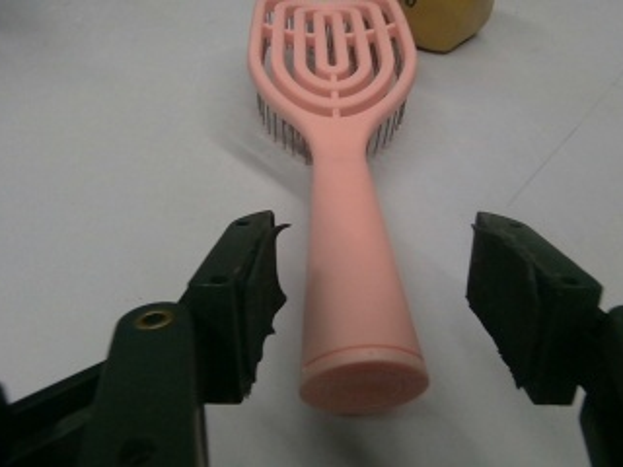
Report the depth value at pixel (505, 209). Approx. 17.0cm
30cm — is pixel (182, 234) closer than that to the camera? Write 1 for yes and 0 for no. 1
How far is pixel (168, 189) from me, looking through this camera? Approx. 17.7cm
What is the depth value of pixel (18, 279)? Approx. 14.9cm
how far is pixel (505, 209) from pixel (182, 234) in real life Approx. 12.9cm
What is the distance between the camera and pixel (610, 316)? Approx. 6.5cm
